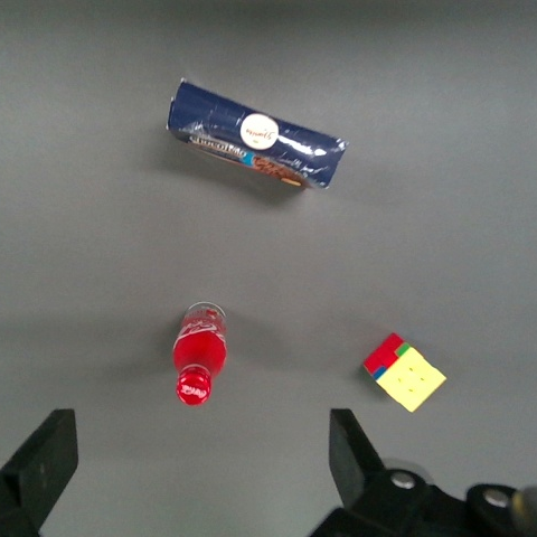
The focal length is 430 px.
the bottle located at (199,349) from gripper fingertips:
0.236m
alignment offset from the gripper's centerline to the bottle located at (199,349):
0.015m to the left; 0.049m down
